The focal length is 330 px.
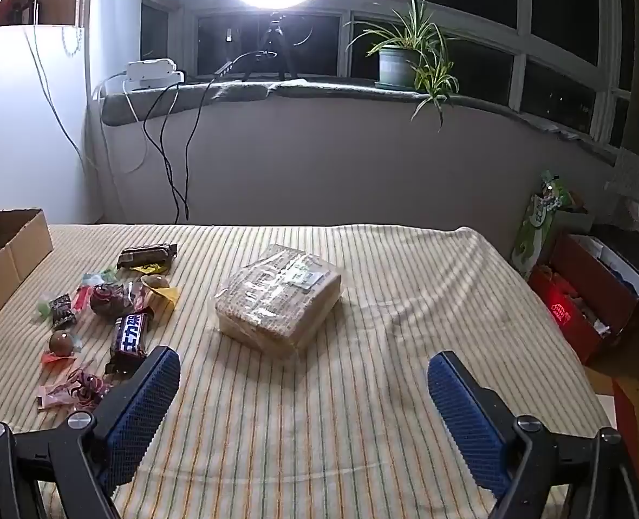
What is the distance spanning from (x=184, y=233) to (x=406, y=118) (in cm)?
54.6

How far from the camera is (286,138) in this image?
70.9 centimetres

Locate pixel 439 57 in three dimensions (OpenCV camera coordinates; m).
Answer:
(0.268, -0.437, 0.599)

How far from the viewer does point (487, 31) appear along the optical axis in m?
1.153

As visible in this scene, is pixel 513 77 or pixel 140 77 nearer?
pixel 140 77

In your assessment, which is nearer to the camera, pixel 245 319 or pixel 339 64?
pixel 245 319

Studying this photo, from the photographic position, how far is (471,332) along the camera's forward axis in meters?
0.311

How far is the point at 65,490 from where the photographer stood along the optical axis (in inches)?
1.54

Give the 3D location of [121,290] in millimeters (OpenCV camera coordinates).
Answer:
(-194, 31, 286)

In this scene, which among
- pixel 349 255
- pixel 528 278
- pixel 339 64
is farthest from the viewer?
pixel 339 64

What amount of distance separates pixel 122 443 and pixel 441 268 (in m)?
0.403

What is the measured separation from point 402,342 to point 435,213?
23.83 inches

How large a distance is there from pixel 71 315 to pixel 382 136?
0.686 meters

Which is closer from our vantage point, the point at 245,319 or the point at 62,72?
the point at 245,319

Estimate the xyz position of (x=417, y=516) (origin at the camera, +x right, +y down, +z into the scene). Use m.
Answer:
(0.065, 0.162, 0.159)

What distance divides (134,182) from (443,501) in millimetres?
868

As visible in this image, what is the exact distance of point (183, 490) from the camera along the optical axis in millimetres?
163

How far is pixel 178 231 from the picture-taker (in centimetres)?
44.8

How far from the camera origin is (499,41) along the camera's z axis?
3.859ft

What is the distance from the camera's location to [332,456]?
198mm

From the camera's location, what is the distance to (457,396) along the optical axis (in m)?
0.088

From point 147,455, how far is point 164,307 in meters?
0.165

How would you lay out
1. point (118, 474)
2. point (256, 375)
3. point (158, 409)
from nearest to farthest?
point (118, 474) → point (158, 409) → point (256, 375)
